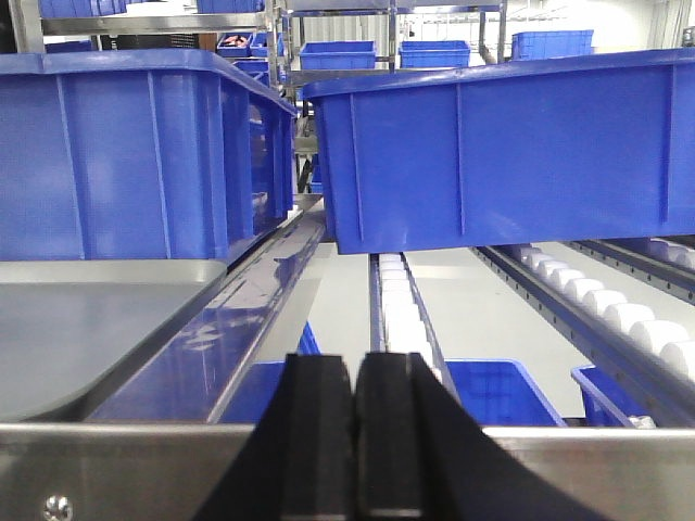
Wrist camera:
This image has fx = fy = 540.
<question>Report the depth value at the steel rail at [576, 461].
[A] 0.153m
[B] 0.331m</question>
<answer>A</answer>
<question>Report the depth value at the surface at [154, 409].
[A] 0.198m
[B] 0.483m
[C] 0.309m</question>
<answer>A</answer>
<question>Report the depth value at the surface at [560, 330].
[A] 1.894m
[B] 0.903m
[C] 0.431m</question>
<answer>C</answer>
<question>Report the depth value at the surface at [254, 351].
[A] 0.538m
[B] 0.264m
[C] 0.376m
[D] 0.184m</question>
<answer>B</answer>
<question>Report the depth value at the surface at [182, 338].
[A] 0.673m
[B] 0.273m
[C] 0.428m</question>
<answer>B</answer>
